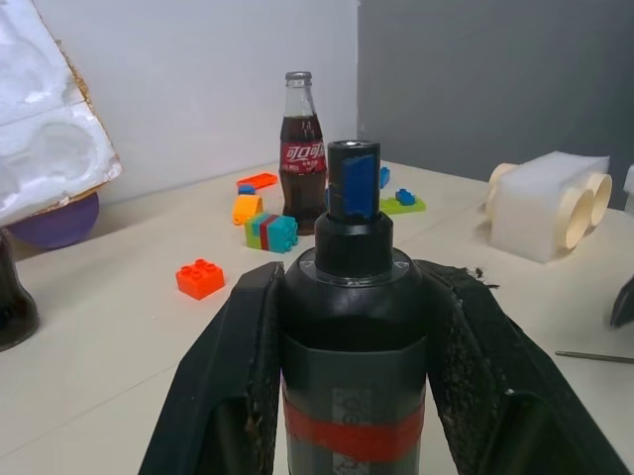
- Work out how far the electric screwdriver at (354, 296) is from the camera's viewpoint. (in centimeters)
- The camera is 7.6 cm from the electric screwdriver at (354, 296).
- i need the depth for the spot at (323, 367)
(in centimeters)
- It's 7.8 cm away.
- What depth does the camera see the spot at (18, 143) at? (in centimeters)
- Approximately 39.5 cm.
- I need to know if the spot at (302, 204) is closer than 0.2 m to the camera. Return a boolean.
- False
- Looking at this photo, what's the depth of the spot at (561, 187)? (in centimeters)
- Estimated at 36.0 cm.
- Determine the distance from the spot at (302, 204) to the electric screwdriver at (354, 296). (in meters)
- About 0.379 m apart.
